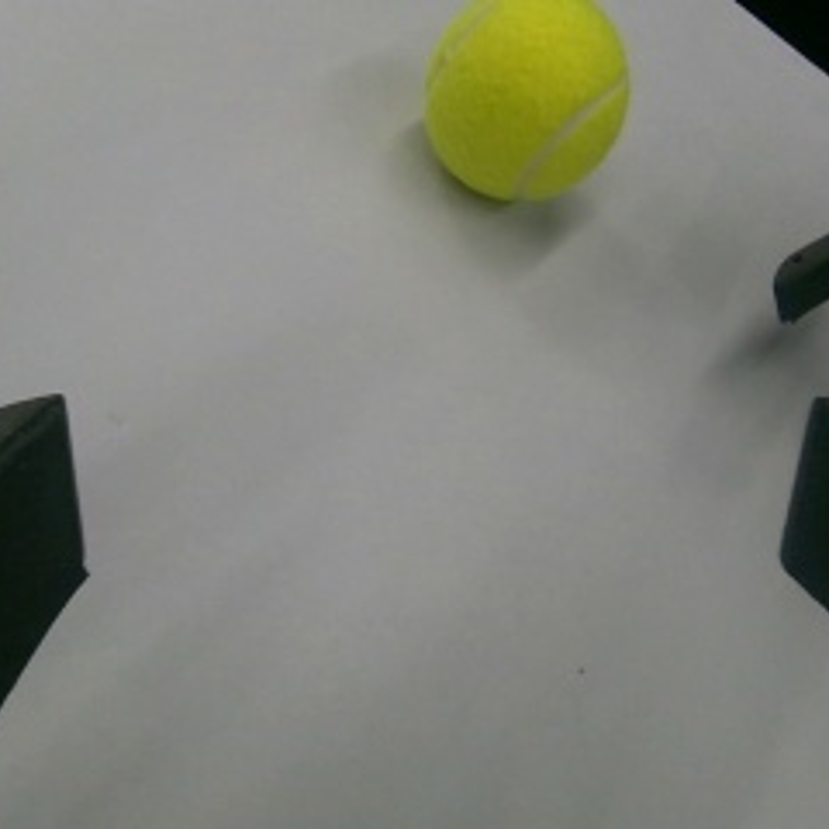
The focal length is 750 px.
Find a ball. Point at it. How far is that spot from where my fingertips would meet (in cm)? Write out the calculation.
Where the fingertips would meet: pixel (420, 457), depth: about 11.2 cm
Ball: pixel (523, 94), depth: about 22.0 cm
Ahead = object depth - fingertip depth = 22.0 - 11.2 = 10.8 cm
Right of the fingertips: about 4.1 cm
Down from the fingertips: about -10.1 cm
Distance = sqrt(ahead^2 + right^2 + down^2) = sqrt(10.8^2 + 4.1^2 + (-10.1)^2) = 15.3 cm
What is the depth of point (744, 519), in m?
0.242
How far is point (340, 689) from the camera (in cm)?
17.9
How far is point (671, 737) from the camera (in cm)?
20.0
